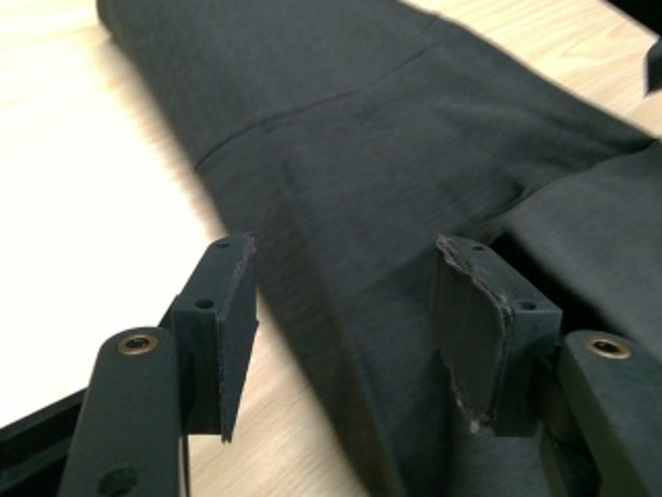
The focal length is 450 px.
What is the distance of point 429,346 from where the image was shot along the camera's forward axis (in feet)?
0.613

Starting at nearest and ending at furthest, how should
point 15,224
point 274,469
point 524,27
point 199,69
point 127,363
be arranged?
point 127,363
point 274,469
point 15,224
point 199,69
point 524,27

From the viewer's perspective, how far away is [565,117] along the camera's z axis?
29.7 centimetres

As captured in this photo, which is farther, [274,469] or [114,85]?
[114,85]

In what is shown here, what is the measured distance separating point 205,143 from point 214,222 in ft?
0.128

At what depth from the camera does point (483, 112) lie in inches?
10.90

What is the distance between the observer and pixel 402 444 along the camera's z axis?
0.543 feet

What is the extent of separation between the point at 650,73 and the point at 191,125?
0.697 ft

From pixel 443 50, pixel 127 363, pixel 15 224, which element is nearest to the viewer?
pixel 127 363

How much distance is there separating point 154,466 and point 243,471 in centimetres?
11.9

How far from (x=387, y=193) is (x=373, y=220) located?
21mm

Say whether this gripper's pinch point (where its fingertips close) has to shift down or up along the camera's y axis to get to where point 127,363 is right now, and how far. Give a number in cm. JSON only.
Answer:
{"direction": "down", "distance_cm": 2.2}

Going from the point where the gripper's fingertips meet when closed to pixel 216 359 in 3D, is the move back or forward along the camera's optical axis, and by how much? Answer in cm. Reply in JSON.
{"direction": "back", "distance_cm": 3.2}

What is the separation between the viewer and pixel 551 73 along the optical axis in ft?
1.159

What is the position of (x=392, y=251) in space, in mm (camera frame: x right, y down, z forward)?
(27, 1, 206)

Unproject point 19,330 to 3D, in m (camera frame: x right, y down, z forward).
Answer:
(-0.115, 0.030, 0.158)

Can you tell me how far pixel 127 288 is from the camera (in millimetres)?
177

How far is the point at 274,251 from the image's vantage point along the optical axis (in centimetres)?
19.4

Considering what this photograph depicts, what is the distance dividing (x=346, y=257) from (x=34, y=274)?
0.414ft

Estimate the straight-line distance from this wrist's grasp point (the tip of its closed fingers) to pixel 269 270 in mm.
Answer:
89

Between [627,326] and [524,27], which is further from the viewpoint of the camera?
[524,27]

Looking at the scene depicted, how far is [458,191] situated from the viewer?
0.240 m

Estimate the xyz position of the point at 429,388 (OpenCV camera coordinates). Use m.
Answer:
(0.038, 0.055, 0.178)

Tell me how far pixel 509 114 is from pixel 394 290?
0.511 feet

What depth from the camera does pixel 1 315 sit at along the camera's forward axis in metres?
0.159

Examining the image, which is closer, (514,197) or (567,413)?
(567,413)

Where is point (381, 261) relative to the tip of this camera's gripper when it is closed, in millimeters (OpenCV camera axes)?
(23, 11, 93)
